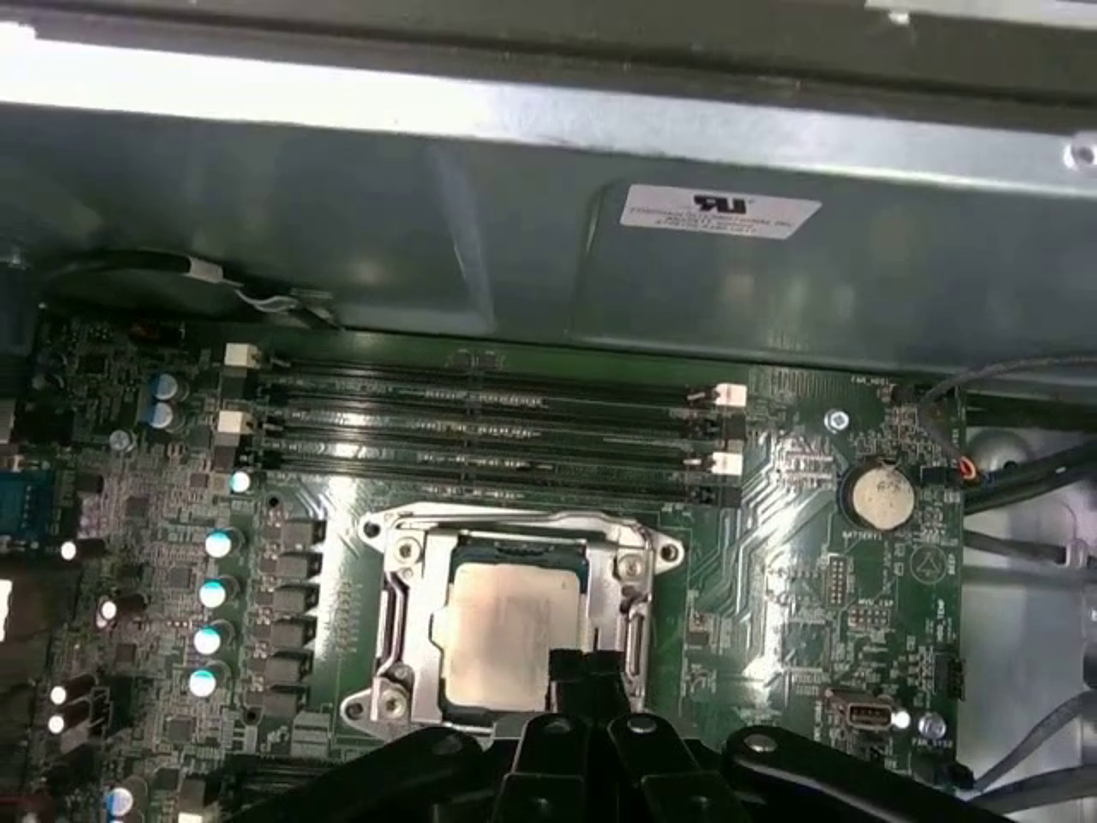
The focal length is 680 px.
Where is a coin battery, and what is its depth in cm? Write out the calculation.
Pixel: (881, 496)
Edges: (840, 482), (915, 507)
Span in the image = sqrt((915 - 840)**2 + (507 - 482)**2) = 79 px
Actual span ~ 2.4 cm
Depth = focal length * actual span / span in the image = 680 * 2.4 / 79 = 20.7 cm
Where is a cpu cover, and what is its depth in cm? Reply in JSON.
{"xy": [405, 599], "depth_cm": 20.7}
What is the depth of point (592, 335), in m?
0.209
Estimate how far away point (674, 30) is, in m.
0.071
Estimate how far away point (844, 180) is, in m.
0.075
